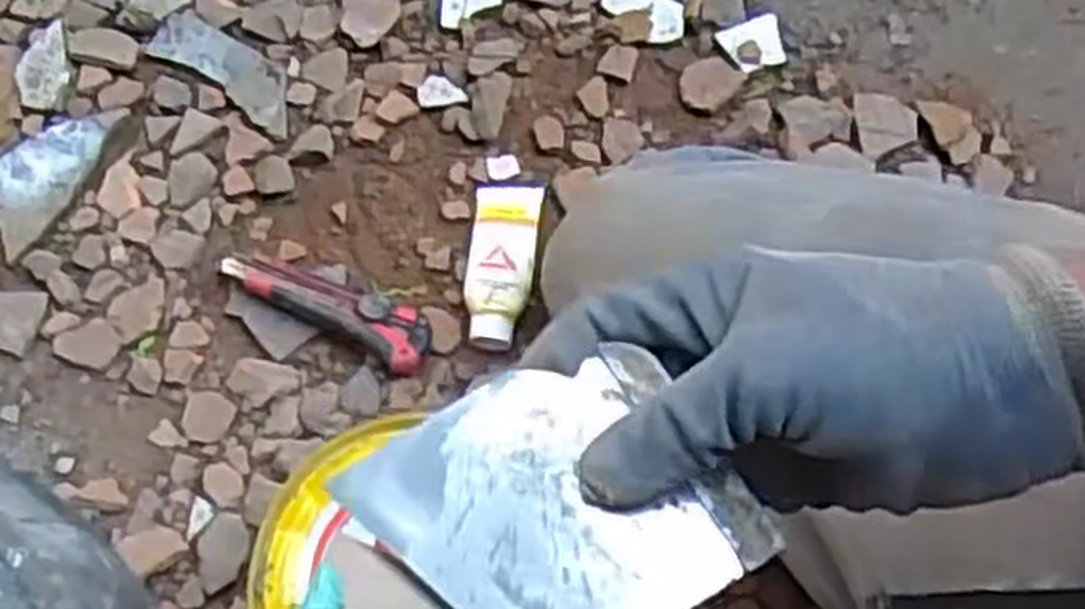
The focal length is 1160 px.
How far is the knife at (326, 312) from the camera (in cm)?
76.0
